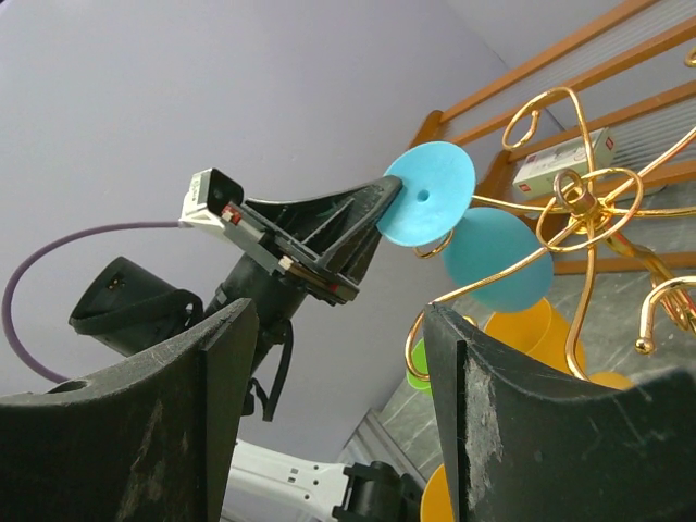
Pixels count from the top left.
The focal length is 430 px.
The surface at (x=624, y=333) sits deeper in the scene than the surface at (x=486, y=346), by four hundred twenty-two millimetres.
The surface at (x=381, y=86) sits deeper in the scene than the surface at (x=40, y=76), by one hundred sixty-five millimetres.
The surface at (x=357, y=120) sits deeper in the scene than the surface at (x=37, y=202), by one hundred forty-three millimetres.
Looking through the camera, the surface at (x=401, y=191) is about two hundred ninety-three millimetres away.
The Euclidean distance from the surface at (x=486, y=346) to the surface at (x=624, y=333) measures five hundred twenty-three millimetres.
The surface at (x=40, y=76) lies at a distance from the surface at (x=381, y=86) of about five hundred thirty-seven millimetres.
